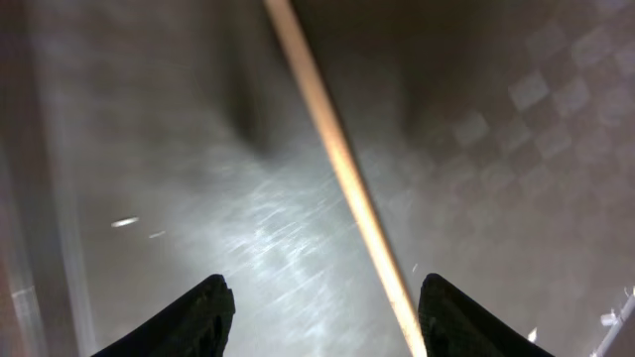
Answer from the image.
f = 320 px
<question>Find the distance between the wooden chopstick @ (337, 160) and the camera. In meters, please.</question>
<answer>~0.130 meters</answer>
<question>Need to align with the wooden chopstick @ (337, 160): what's my horizontal and vertical correction? In meters, please.</question>
<answer>right: 0.008 meters, then up: 0.022 meters</answer>
